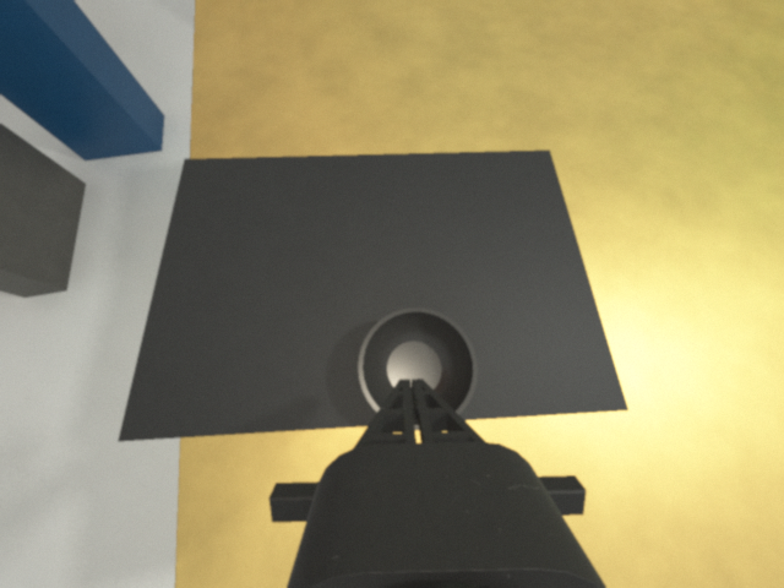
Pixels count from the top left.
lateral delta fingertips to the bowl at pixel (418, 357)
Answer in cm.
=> right 1.1 centimetres
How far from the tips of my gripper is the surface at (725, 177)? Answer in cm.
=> 39.8 centimetres
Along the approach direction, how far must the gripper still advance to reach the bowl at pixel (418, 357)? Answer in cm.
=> 7.3 centimetres
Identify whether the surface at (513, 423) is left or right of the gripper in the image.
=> right
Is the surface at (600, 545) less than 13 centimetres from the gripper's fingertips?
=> no
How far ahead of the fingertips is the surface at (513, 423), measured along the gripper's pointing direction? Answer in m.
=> 0.055 metres
